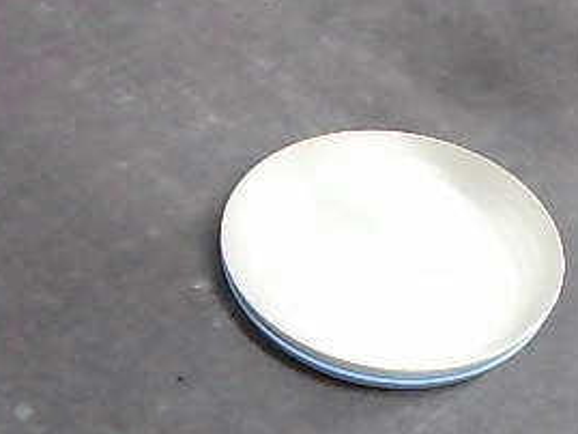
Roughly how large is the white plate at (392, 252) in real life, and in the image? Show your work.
Real size ≈ 20.6 cm
Opposite edges: (222, 254), (561, 254)
Size in the image = 561 − 222 = 339 px
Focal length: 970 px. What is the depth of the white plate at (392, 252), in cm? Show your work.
Distance = focal length × real size ÷ size in the image = 970 × 20.6 ÷ 339 = 58.9 cm
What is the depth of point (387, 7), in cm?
77.6
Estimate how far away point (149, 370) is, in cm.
52.9
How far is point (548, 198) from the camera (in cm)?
66.5
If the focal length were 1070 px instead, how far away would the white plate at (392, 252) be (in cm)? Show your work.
Distance = focal length × real size ÷ size in the image = 1070 × 20.6 ÷ 339 = 65.0 cm
